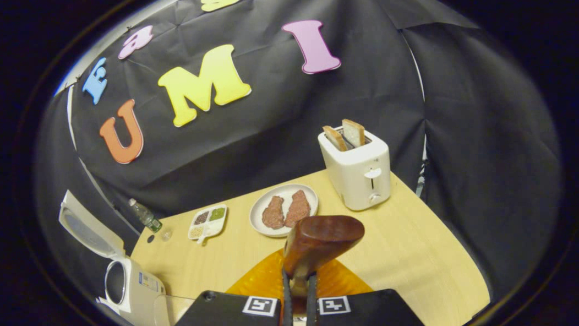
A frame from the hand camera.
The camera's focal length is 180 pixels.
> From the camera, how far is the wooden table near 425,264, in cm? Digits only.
19.7
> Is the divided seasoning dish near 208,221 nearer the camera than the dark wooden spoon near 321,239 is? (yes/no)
no
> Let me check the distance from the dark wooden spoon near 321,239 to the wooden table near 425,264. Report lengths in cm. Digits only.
31.9
